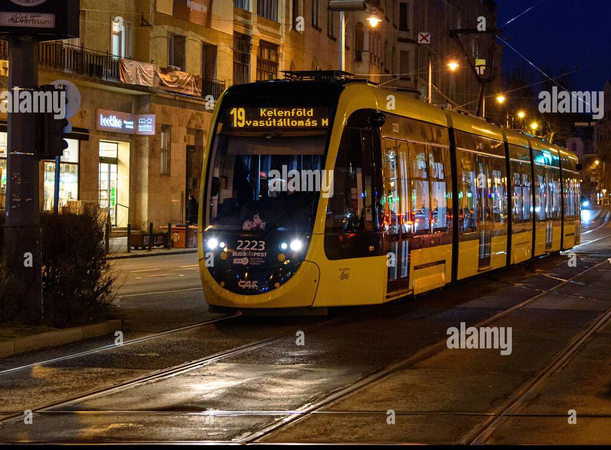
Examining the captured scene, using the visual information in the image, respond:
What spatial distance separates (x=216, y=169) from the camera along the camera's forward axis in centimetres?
1498

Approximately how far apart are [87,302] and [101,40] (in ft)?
83.4

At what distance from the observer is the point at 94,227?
14.0 metres

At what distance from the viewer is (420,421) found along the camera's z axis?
840 cm

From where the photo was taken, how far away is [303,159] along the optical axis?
48.3 feet

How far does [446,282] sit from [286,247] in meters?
5.69

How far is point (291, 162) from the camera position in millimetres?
14738

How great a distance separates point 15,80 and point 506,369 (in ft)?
23.4

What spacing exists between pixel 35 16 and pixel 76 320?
3.93 m

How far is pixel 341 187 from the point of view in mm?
14848

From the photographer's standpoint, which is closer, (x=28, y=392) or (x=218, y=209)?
(x=28, y=392)

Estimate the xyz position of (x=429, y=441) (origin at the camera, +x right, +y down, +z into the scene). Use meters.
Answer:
(0.91, 1.58, 7.61)

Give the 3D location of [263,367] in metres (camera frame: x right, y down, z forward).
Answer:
(-0.45, 1.52, 11.19)

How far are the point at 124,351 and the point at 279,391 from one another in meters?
3.03

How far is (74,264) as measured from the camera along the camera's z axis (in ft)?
44.8

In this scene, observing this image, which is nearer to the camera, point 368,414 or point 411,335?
point 368,414

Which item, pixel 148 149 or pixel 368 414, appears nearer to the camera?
pixel 368 414

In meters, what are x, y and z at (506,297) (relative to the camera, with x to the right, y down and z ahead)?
(3.73, 1.34, 19.44)

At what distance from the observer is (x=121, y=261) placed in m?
30.4

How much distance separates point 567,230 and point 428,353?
21.6 metres

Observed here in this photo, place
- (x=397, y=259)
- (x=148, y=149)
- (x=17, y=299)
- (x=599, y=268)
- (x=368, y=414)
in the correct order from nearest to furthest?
(x=368, y=414) < (x=17, y=299) < (x=397, y=259) < (x=599, y=268) < (x=148, y=149)

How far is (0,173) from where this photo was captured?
2303 cm

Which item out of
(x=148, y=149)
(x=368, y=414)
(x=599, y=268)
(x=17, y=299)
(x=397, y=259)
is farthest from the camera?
(x=148, y=149)
